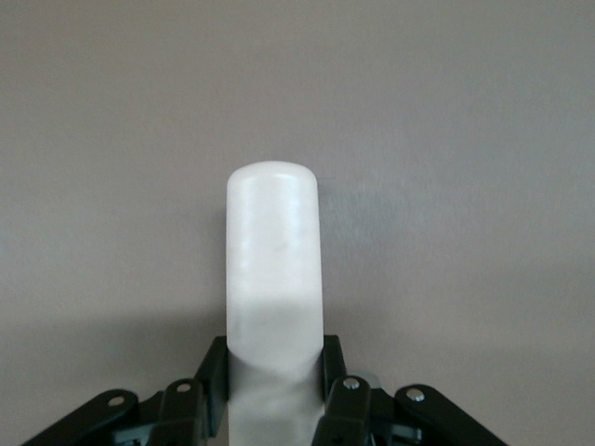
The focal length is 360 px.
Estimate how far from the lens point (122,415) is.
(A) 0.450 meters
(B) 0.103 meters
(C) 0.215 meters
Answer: (B) 0.103 meters
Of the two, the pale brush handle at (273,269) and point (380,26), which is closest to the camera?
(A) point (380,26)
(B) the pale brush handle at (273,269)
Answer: (B) the pale brush handle at (273,269)
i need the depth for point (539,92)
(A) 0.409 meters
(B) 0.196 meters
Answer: (B) 0.196 meters
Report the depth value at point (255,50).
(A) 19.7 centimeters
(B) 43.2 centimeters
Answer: (A) 19.7 centimeters
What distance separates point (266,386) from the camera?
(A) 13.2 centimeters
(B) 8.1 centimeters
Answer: (A) 13.2 centimeters
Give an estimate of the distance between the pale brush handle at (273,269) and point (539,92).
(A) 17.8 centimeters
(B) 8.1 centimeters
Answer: (A) 17.8 centimeters
